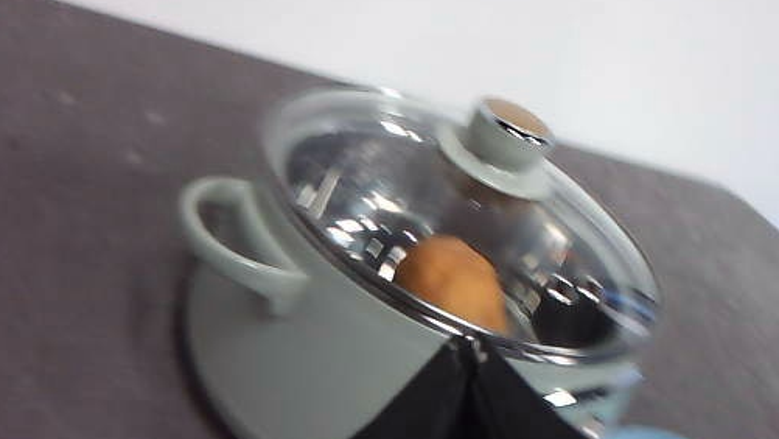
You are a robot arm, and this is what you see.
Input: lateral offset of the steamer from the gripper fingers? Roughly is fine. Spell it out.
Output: Forty-nine millimetres left
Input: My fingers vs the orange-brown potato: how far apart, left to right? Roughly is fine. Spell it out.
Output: Seven millimetres left
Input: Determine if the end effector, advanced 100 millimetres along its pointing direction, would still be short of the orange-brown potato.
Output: Yes
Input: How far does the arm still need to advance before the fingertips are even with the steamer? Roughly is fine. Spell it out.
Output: One hundred forty-two millimetres
